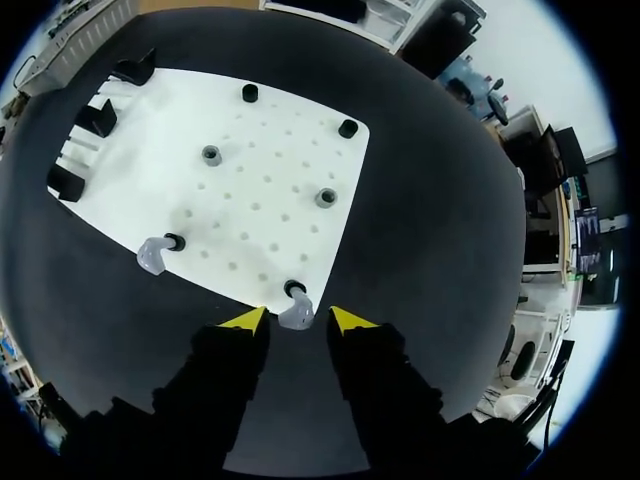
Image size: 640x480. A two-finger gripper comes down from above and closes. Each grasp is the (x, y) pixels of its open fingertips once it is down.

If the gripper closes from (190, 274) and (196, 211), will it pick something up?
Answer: No

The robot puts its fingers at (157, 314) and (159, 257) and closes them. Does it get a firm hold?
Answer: No

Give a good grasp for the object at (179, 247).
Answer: [[161, 282], [177, 220]]

